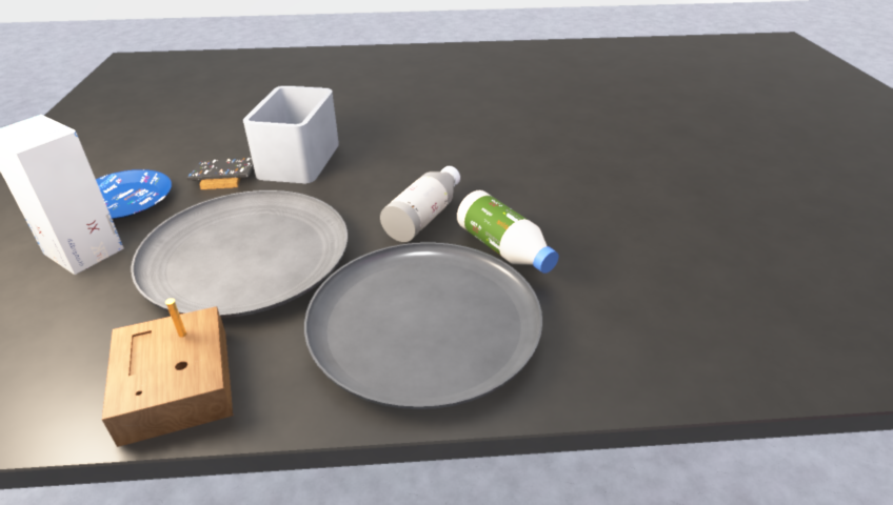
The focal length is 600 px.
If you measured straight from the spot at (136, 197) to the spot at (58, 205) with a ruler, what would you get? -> 19.0 cm
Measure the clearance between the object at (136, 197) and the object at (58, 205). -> 0.7 cm
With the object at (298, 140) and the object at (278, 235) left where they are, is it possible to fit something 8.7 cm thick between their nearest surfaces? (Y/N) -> N
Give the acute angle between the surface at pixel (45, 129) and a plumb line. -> 90 degrees
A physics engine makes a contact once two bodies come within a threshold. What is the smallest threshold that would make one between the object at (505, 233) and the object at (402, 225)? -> 3.4 cm
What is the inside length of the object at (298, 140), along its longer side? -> 13.3 cm
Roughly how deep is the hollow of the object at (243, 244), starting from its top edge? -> 1.9 cm
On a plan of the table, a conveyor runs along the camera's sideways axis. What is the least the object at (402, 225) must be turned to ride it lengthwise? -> 61 degrees
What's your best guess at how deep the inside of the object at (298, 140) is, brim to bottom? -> 8.9 cm
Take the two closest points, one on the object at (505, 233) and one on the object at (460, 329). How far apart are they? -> 0.9 cm
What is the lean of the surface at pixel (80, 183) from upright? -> 0 degrees
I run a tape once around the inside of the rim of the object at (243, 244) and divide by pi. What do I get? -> 26.2 cm
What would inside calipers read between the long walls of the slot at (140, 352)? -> 1.9 cm
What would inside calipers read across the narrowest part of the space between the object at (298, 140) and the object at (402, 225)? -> 17.7 cm
